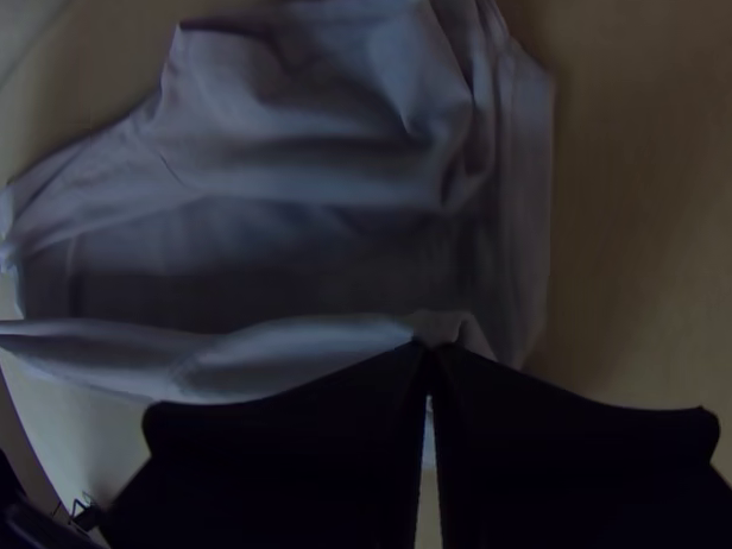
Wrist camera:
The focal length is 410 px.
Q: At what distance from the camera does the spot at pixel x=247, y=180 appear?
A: 18.8 cm.
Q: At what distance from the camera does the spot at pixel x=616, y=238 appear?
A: 16.5 cm.
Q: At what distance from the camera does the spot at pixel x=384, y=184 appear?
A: 17.2 cm.
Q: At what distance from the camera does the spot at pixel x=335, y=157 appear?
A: 17.4 cm.
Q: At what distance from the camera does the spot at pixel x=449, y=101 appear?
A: 15.8 cm.
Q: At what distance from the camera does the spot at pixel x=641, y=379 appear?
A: 17.3 cm.
